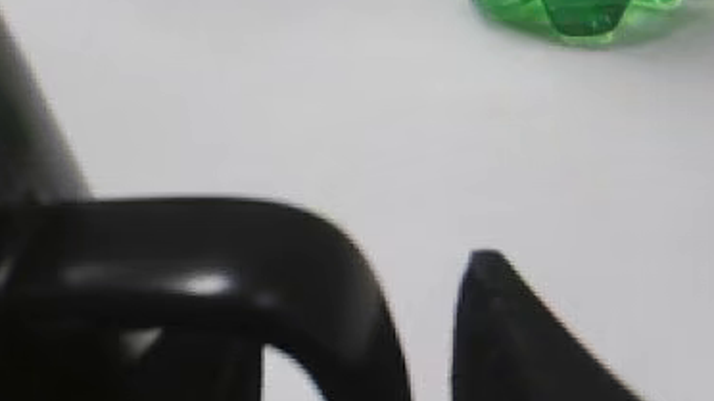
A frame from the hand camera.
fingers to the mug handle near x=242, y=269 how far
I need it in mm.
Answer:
I estimate 42 millimeters.
